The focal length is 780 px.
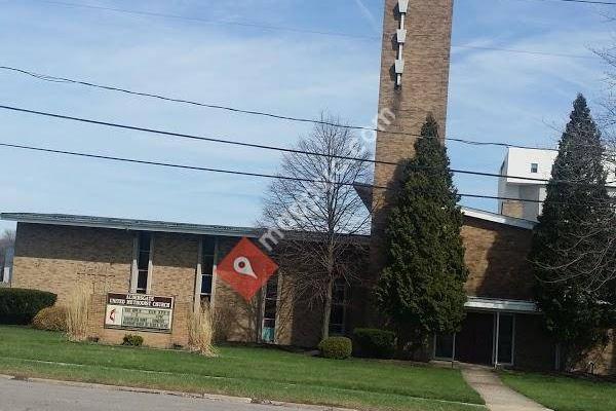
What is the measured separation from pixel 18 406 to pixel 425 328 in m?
21.0

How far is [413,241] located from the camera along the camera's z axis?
3105 cm

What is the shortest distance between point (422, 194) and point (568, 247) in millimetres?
5938

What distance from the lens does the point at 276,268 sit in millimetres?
36062

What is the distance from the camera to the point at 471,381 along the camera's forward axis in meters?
24.6

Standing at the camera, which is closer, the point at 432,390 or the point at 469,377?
the point at 432,390

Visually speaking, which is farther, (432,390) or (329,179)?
(329,179)

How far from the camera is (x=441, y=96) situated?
34000 millimetres

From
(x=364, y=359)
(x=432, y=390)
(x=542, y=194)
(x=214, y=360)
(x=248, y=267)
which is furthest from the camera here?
(x=542, y=194)

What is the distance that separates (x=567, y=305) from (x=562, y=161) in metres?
5.77

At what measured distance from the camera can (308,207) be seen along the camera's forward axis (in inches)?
1321

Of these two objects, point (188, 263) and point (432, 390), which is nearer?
point (432, 390)

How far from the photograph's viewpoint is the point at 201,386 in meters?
16.2

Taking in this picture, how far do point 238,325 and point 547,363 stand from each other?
1405 centimetres

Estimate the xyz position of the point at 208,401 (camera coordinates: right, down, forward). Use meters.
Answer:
(-1.84, 3.63, 14.49)

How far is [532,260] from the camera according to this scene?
31.5m

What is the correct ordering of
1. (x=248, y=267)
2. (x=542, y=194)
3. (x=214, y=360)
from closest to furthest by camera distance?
(x=214, y=360) → (x=248, y=267) → (x=542, y=194)

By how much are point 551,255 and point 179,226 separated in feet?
55.8

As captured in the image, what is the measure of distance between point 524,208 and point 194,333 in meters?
38.8

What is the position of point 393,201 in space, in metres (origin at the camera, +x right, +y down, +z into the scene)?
(3.60, -0.15, 32.78)

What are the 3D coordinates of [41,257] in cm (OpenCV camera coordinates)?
(-1311, 255, 3841)

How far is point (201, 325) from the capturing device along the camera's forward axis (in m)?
25.8

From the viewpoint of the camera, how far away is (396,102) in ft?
112
